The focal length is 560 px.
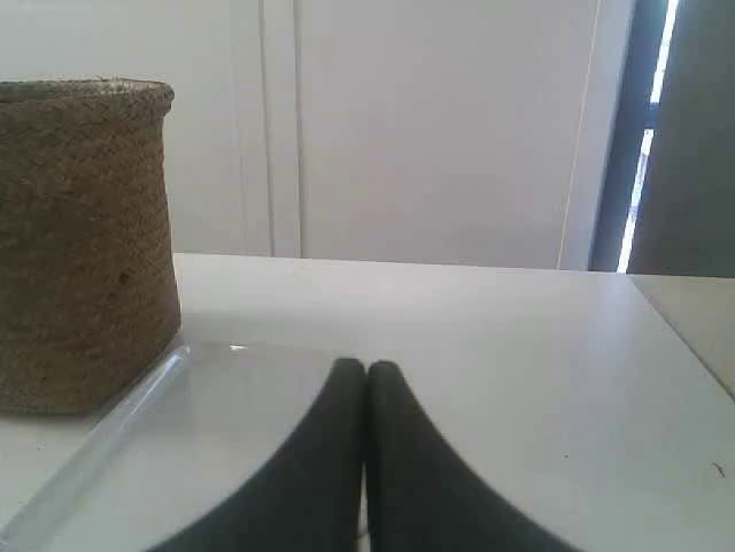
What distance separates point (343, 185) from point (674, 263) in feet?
1.98

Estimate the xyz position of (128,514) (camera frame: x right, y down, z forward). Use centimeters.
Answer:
(-15.4, 16.8, 36.9)

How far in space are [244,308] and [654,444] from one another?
0.42 m

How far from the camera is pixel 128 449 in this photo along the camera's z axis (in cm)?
42.8

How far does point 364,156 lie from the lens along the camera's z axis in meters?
1.07

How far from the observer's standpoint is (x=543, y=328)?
1.972 feet

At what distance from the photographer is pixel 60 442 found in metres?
0.44

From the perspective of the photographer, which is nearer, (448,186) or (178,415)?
(178,415)

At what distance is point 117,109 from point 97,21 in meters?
0.74

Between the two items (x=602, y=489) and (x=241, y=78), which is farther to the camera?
(x=241, y=78)

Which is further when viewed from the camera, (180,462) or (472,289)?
(472,289)

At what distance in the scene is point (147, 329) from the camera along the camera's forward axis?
1.660 ft

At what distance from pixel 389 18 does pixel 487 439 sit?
77.7 centimetres

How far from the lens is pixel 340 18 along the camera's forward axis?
0.99 m

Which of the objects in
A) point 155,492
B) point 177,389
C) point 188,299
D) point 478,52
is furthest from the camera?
point 478,52

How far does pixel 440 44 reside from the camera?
0.99 metres

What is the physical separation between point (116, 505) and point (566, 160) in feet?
2.96

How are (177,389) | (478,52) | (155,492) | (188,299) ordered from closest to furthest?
(155,492)
(177,389)
(188,299)
(478,52)

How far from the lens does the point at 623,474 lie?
0.40 m

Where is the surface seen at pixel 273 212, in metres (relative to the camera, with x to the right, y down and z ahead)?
(-0.185, -0.083, 1.134)

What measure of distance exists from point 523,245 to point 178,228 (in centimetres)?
69.5

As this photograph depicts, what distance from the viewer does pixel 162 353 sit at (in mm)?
549

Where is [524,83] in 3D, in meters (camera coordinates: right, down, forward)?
(0.276, -0.297, 0.993)
